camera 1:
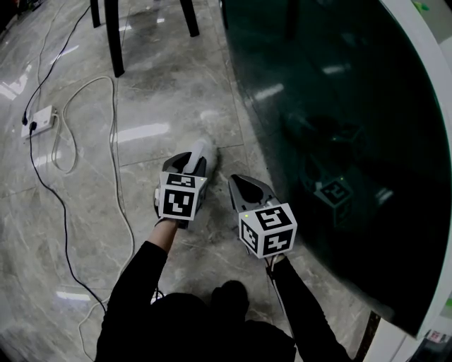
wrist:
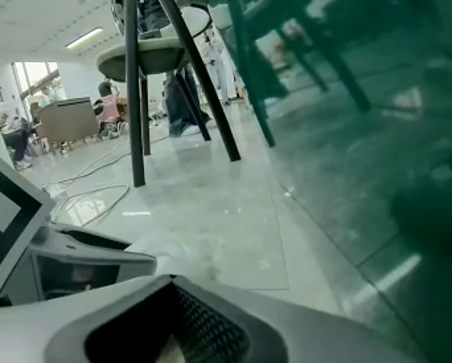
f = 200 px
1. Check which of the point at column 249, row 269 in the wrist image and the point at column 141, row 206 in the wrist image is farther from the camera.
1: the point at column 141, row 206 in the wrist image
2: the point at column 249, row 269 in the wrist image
1: the point at column 141, row 206 in the wrist image
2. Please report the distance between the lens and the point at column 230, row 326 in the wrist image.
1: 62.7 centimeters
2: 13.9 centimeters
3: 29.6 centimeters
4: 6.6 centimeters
4: 6.6 centimeters
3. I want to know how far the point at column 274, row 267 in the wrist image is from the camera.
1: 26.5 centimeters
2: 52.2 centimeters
1: 26.5 centimeters
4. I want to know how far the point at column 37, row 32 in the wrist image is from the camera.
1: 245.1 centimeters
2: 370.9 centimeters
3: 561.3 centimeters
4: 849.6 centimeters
1: 245.1 centimeters
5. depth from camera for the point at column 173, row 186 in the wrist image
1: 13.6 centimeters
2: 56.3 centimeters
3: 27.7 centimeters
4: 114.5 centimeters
2: 56.3 centimeters
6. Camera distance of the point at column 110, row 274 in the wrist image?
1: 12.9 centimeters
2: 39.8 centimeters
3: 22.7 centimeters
1: 12.9 centimeters
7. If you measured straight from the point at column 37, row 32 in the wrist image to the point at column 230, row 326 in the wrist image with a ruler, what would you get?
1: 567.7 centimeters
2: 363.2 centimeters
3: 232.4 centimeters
1: 567.7 centimeters
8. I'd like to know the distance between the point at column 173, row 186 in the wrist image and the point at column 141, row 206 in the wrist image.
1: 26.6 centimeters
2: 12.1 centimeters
2: 12.1 centimeters
